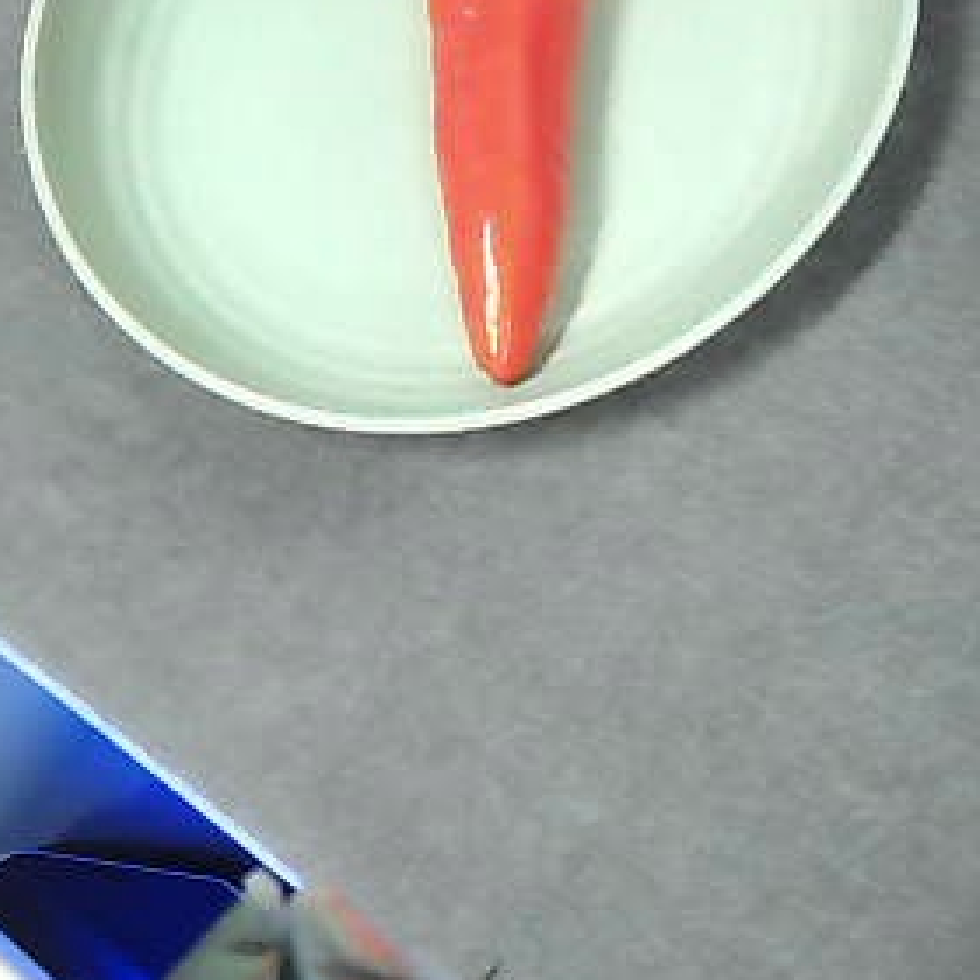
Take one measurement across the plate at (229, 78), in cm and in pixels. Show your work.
Physical span ≈ 19.4 cm
Edge pixels: (22, 110), (890, 110)
Apparent span = 890 - 22 = 868 px
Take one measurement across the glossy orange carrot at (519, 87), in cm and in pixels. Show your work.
Physical span ≈ 3.0 cm
Edge pixels: (435, 87), (575, 87)
Apparent span = 575 - 435 = 140 px
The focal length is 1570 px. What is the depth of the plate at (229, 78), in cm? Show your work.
Depth = focal length * physical span / apparent span = 1570 * 19.4 / 868 = 35.1 cm
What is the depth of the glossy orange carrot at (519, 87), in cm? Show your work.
Depth = focal length * physical span / apparent span = 1570 * 3.0 / 140 = 33.6 cm
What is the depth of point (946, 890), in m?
0.303
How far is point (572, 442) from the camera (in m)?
0.346
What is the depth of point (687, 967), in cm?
31.1
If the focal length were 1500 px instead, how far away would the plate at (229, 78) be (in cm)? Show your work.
Depth = focal length * physical span / apparent span = 1500 * 19.4 / 868 = 33.5 cm
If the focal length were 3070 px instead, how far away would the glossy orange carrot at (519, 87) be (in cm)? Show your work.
Depth = focal length * physical span / apparent span = 3070 * 3.0 / 140 = 65.8 cm
